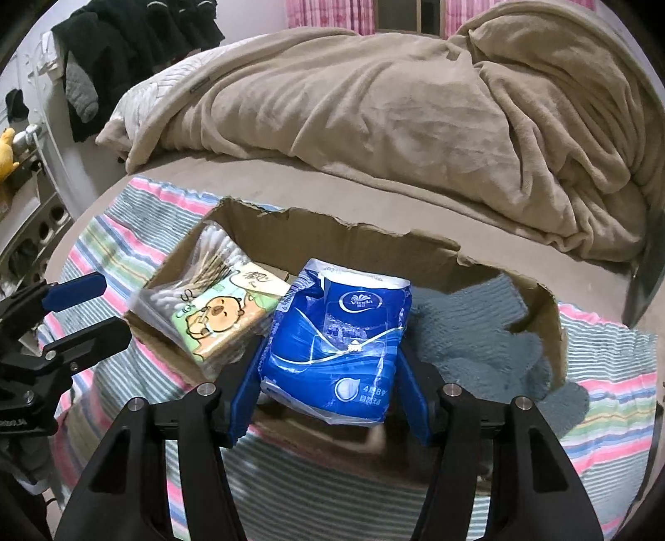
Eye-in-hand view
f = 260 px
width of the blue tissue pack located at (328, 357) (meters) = 0.055
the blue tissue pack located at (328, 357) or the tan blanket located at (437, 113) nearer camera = blue tissue pack
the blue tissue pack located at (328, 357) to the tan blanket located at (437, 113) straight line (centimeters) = 31.3
